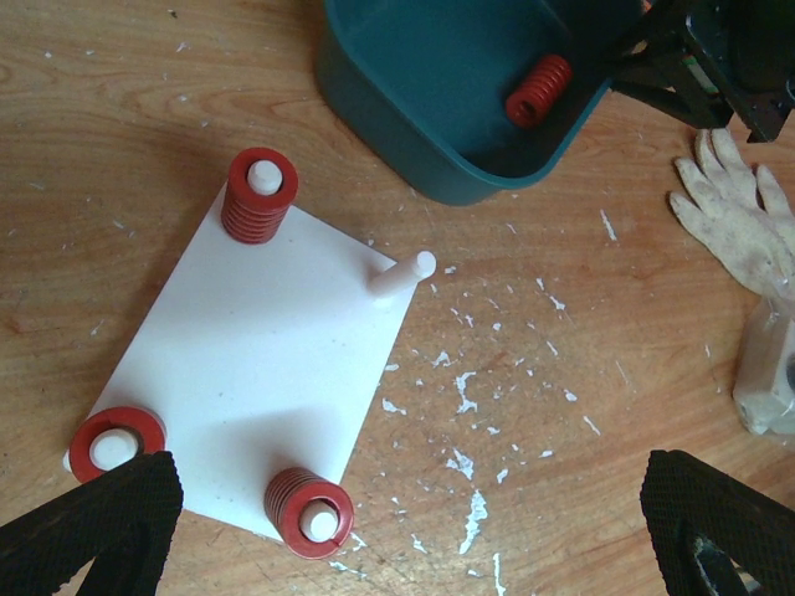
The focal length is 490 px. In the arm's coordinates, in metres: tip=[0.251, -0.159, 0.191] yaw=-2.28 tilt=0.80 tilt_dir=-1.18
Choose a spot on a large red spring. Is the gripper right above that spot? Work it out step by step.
Large red spring: at (296, 489)
Going straight down, the gripper lands at: (273, 445)
Gap right in the image ~ 0.002 m
Gap up in the image ~ -0.016 m
Image right, in the arm's axes = (cos(yaw), sin(yaw)) = (cos(-2.28), sin(-2.28)) = (-0.651, -0.759)
Image up, in the arm's axes = (-sin(yaw), cos(yaw)) = (0.759, -0.651)
Move = gap right * image right + gap up * image up = 0.002 * (-0.651, -0.759) + (-0.016) * (0.759, -0.651) = (-0.013, 0.009) m
New position = tip + move = (0.251, -0.159) + (-0.013, 0.009) = (0.238, -0.150) m
Length of the move = sqrt((-0.013)**2 + 0.009**2) = 0.016 m
Lined up (within 0.02 m)? 0.016 < 0.02, so yes
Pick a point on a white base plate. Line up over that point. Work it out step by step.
White base plate: at (257, 354)
Going straight down, the gripper lands at: (273, 445)
Gap right in the image ~ -0.010 m
Gap up in the image ~ 0.044 m
Image right, in the arm's axes = (cos(yaw), sin(yaw)) = (cos(-2.28), sin(-2.28)) = (-0.651, -0.759)
Image up, in the arm's axes = (-sin(yaw), cos(yaw)) = (0.759, -0.651)
Move = gap right * image right + gap up * image up = -0.010 * (-0.651, -0.759) + 0.044 * (0.759, -0.651) = (0.040, -0.021) m
New position = tip + move = (0.251, -0.159) + (0.040, -0.021) = (0.291, -0.180) m
Length of the move = sqrt(0.040**2 + (-0.021)**2) = 0.045 m
Lined up before moving (within 0.02 m)? 0.045 >= 0.02, so no
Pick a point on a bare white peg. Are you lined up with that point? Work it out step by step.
Bare white peg: at (417, 267)
Going straight down, the gripper lands at: (273, 445)
Gap right in the image ~ 0.051 m
Gap up in the image ~ 0.081 m
Image right, in the arm's axes = (cos(yaw), sin(yaw)) = (cos(-2.28), sin(-2.28)) = (-0.651, -0.759)
Image up, in the arm's axes = (-sin(yaw), cos(yaw)) = (0.759, -0.651)
Move = gap right * image right + gap up * image up = 0.051 * (-0.651, -0.759) + 0.081 * (0.759, -0.651) = (0.028, -0.091) m
New position = tip + move = (0.251, -0.159) + (0.028, -0.091) = (0.279, -0.250) m
Length of the move = sqrt(0.028**2 + (-0.091)**2) = 0.095 m
Lined up (within 0.02 m)? 0.095 >= 0.02, so no
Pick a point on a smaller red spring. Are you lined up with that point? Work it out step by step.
Smaller red spring: at (531, 102)
Going straight down, the gripper lands at: (273, 445)
Gap right in the image ~ 0.163 m
Gap up in the image ~ 0.234 m
Image right, in the arm's axes = (cos(yaw), sin(yaw)) = (cos(-2.28), sin(-2.28)) = (-0.651, -0.759)
Image up, in the arm's axes = (-sin(yaw), cos(yaw)) = (0.759, -0.651)
Move = gap right * image right + gap up * image up = 0.163 * (-0.651, -0.759) + 0.234 * (0.759, -0.651) = (0.071, -0.276) m
New position = tip + move = (0.251, -0.159) + (0.071, -0.276) = (0.322, -0.435) m
Length of the move = sqrt(0.071**2 + (-0.276)**2) = 0.285 m
Lined up (within 0.02 m)? 0.285 >= 0.02, so no
